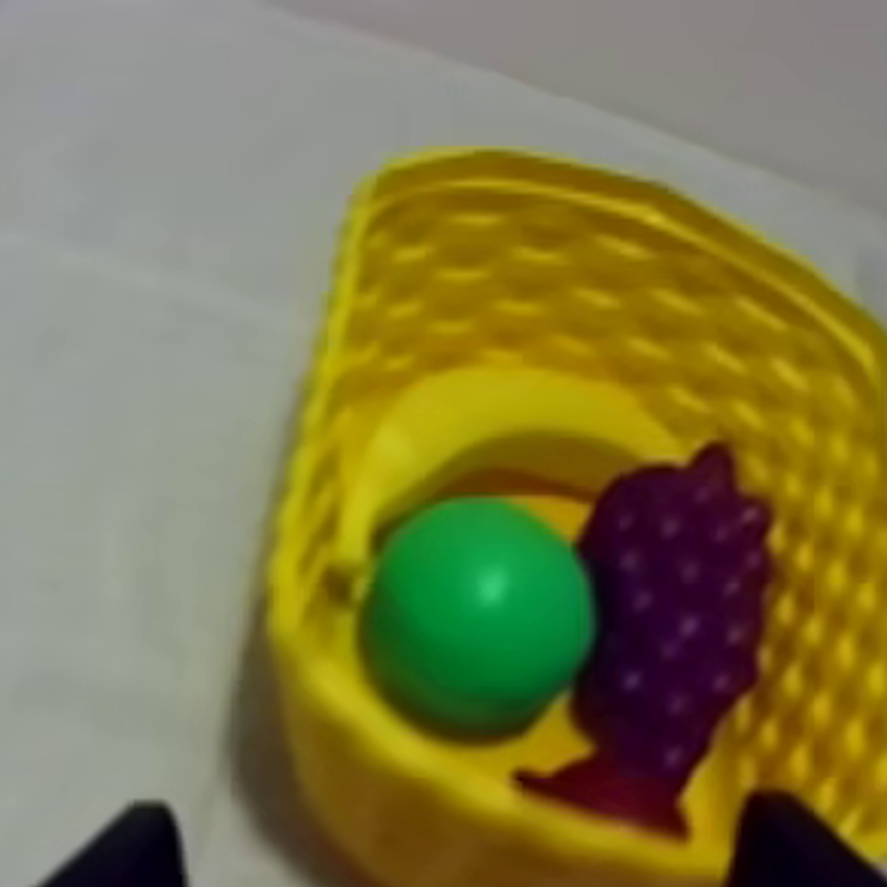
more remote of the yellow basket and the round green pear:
the yellow basket
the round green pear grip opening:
60 millimetres
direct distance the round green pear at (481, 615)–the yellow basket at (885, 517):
134 millimetres
